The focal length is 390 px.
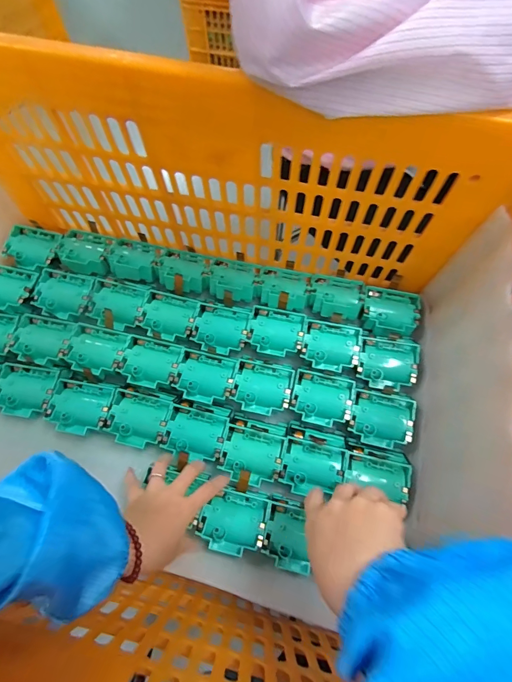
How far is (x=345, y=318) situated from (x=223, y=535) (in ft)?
1.017

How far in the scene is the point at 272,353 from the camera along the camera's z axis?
21.34 inches

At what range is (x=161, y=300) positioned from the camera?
54.1cm

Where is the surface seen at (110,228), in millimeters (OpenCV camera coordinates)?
(-212, -164, 568)

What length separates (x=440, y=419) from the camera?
45.1 cm

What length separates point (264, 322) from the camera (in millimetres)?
527

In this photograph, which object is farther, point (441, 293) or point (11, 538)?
point (441, 293)

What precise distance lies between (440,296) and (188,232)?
343 mm

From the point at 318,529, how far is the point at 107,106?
1.369 feet

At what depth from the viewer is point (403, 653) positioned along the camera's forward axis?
0.175 m

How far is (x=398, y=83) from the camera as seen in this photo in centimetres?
28.6

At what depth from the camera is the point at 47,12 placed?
4.179 feet

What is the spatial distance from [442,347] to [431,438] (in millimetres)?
109

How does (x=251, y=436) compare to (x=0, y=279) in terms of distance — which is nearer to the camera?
(x=251, y=436)

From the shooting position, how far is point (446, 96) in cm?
29.4

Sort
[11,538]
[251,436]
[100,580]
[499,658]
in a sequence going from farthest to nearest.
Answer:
[251,436] > [100,580] > [11,538] > [499,658]

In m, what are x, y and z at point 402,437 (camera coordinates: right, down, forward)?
(0.176, 0.115, 0.466)

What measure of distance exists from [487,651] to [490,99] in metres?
0.347

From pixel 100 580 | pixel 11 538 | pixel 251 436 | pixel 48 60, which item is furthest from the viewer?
pixel 251 436

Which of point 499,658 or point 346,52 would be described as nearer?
point 499,658

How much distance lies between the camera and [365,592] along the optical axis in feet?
0.693

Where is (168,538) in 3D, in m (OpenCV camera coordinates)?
(-0.084, 0.189, 0.373)

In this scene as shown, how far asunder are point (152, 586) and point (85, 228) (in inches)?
19.21
